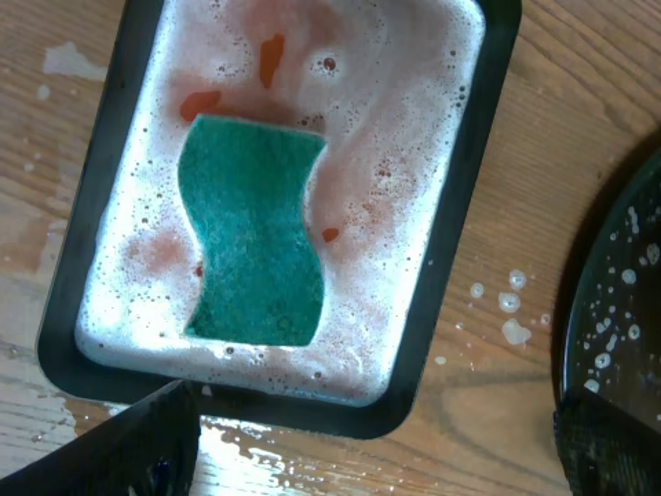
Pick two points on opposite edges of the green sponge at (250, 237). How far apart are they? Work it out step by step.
Real span ≈ 11.4 cm
Edges: (250, 343), (252, 122)
Apparent span = √((252 - 250)² + (343 - 122)²) = 221 px
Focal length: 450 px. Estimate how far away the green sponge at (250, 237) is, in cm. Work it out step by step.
Distance = focal length · real span / apparent span = 450 · 11.4 / 221 = 23.2 cm
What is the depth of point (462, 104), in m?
0.272
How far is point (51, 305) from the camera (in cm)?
20.3
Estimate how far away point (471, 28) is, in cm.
26.7
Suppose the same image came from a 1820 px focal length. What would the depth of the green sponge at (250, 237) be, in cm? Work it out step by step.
Distance = focal length · real span / apparent span = 1820 · 11.4 / 221 = 93.9 cm
